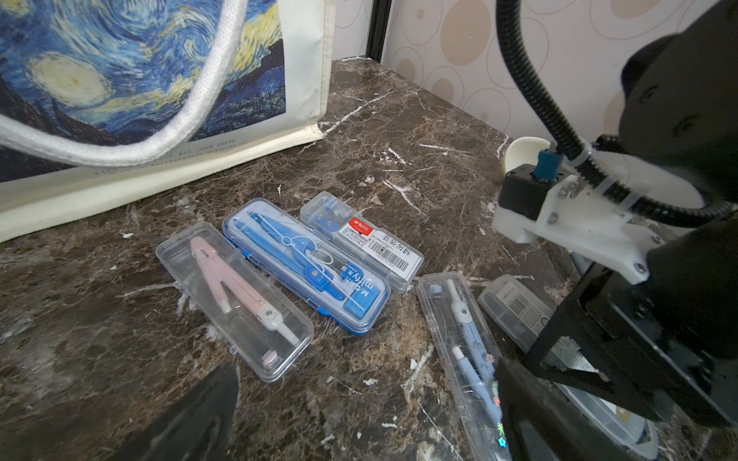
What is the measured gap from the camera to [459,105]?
583mm

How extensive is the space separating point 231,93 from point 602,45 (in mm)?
532

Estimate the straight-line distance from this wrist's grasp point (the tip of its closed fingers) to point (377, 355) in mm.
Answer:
110

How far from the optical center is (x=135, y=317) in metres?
0.184

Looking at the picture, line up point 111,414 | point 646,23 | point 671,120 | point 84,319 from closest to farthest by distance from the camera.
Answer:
point 671,120 < point 111,414 < point 84,319 < point 646,23

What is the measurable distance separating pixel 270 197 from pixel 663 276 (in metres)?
0.301

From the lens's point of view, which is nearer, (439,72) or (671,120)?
(671,120)

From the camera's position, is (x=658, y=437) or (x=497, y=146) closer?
(x=658, y=437)

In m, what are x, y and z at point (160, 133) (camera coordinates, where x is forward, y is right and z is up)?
(0.146, -0.117, 0.051)

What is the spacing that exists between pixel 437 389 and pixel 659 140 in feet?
0.586

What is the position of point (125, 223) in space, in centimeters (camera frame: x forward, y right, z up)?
(23.0, -21.5, 0.5)

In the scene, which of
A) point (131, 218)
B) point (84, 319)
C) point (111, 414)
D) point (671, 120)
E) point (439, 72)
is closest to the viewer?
point (671, 120)

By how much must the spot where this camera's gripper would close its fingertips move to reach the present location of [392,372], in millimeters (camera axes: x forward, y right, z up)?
(96, 20, -49)

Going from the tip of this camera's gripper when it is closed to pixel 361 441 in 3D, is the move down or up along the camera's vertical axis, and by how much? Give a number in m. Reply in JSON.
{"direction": "down", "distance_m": 0.075}

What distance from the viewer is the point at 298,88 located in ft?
0.907

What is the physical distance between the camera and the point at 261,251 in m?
0.218

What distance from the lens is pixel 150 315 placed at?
18.6cm

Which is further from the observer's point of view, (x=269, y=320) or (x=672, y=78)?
(x=269, y=320)

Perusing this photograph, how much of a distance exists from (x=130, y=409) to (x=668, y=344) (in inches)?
11.67

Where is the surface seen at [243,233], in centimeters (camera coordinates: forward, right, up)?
(22.6, -10.8, -0.3)

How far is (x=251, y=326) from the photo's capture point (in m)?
0.183

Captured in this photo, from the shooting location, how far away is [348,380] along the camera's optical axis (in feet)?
0.601

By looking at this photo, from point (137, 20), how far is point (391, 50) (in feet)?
1.978

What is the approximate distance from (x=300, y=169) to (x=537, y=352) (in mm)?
288

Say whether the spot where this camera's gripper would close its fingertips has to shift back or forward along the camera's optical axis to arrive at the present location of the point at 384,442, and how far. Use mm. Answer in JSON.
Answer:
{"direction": "forward", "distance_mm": 70}

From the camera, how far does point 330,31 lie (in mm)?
264

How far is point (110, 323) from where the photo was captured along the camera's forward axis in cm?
17.9
